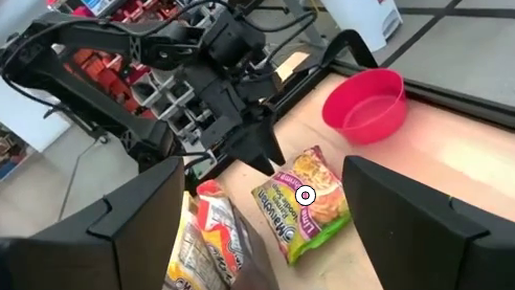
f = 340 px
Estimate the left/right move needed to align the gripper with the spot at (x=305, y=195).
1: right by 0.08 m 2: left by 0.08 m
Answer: 1
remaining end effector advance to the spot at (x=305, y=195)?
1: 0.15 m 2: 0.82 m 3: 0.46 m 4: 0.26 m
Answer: 4
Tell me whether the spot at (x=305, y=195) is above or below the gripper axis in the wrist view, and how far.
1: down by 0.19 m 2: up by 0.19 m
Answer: 1
